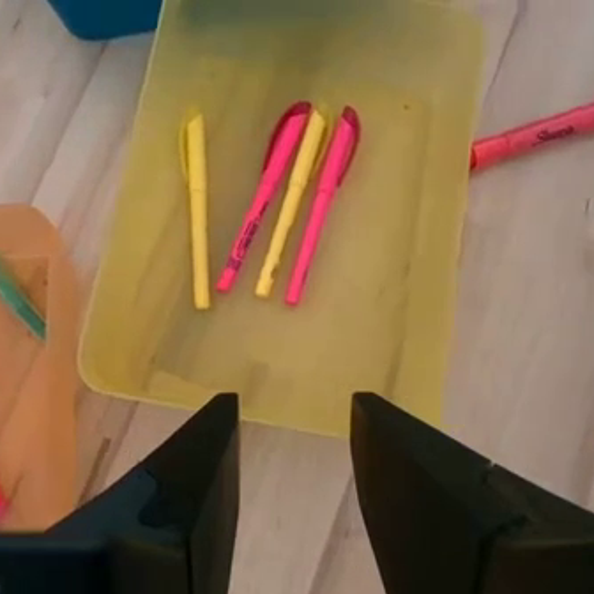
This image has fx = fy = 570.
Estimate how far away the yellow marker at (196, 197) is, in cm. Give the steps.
True size ~ 13.0 cm
Edge pixels: (191, 116), (203, 310)
Size in pixels = sqrt((203 - 191)**2 + (310 - 116)**2) = 194 px
Distance from the camera = focal length * true size / size in pixels = 570 * 13.0 / 194 = 38.2 cm
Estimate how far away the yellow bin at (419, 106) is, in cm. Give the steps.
True size ~ 22.3 cm
Edge pixels: (120, 184), (462, 227)
Size in pixels = sqrt((462 - 120)**2 + (227 - 184)**2) = 345 px
Distance from the camera = focal length * true size / size in pixels = 570 * 22.3 / 345 = 36.8 cm
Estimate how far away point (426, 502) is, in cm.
7.1
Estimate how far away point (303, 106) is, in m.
0.375
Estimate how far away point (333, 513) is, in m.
0.342
